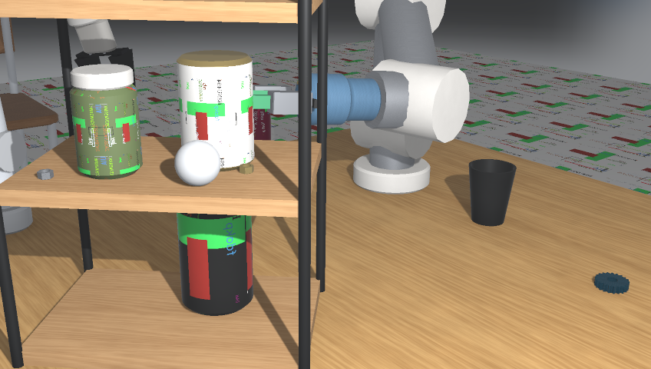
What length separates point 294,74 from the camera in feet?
17.639

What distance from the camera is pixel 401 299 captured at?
874mm

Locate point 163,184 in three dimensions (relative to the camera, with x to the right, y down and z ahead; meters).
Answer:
(-0.154, 0.000, 0.691)

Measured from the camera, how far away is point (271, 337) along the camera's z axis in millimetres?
761

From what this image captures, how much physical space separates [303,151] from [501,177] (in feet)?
1.656

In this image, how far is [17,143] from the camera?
1028 millimetres

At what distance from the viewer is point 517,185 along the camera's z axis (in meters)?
1.264

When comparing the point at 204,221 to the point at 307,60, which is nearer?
the point at 307,60

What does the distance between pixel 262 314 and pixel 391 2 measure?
551 millimetres

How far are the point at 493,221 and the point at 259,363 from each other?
0.502 metres

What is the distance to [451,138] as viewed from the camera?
39.61 inches

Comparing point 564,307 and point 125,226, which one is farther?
point 125,226

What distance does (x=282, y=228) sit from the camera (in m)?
1.074

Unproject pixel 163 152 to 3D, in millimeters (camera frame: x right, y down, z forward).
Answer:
(-175, -34, 786)

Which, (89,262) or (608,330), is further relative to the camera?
(89,262)

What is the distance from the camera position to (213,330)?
0.772 metres

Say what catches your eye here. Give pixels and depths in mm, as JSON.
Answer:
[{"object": "nut", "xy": [45, 174], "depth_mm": 697}, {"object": "ball", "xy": [197, 163], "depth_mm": 662}]

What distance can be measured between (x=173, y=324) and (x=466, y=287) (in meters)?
0.359
